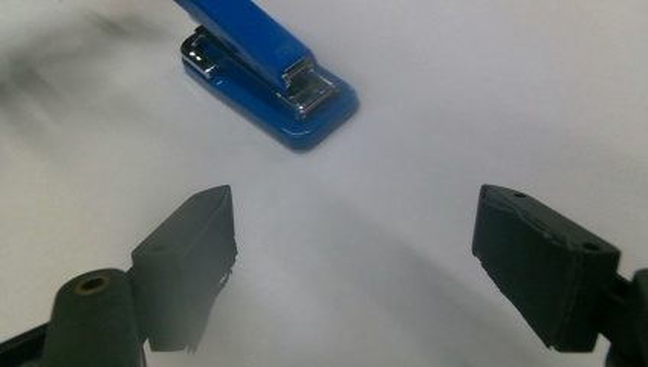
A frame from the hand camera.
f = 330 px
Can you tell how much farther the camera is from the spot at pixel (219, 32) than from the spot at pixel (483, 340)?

6.2 cm, approximately.

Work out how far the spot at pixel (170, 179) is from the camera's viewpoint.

Close to 18.2 cm.

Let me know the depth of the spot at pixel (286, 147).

Depth: 18.1 cm.

